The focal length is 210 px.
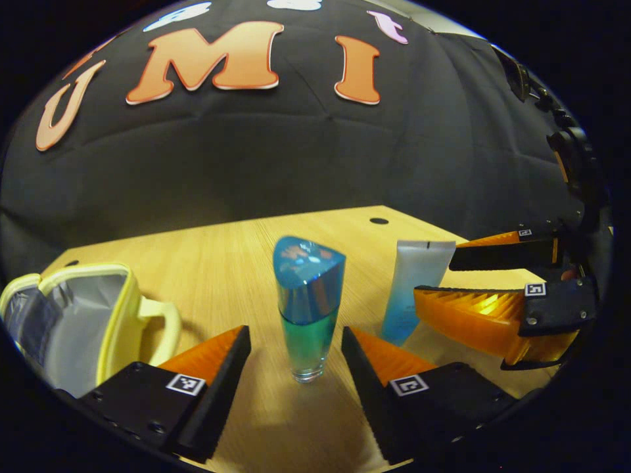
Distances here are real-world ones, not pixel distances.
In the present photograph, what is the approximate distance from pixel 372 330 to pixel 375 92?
2.364 feet

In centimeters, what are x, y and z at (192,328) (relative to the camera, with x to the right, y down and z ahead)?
(-14.9, 12.9, 20.4)

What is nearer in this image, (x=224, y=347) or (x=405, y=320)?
(x=224, y=347)

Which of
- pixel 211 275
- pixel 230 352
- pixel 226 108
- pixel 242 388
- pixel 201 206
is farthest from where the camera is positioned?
pixel 201 206

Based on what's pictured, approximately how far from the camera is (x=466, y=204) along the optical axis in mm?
648

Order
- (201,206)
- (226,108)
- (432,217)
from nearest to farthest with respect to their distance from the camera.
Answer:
(226,108) < (201,206) < (432,217)

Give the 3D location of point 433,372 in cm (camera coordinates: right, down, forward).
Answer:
(5.4, 6.7, 6.3)

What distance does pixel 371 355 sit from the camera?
0.321ft

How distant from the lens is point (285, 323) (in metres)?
0.103

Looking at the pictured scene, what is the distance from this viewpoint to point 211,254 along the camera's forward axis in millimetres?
385

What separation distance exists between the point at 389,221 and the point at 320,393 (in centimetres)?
54.6

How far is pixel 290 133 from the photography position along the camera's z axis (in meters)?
0.501

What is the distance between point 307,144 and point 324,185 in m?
0.151

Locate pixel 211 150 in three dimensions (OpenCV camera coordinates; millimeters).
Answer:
(-247, -243, 429)

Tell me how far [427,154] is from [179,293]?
3.051ft

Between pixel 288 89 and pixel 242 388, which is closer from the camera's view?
pixel 242 388

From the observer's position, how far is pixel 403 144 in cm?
67.3

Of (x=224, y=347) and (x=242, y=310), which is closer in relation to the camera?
(x=224, y=347)

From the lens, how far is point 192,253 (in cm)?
38.8

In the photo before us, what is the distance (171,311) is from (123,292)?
0.069 m

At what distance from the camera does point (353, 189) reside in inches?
26.83

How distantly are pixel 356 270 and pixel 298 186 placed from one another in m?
0.359

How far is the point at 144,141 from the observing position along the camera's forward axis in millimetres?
326
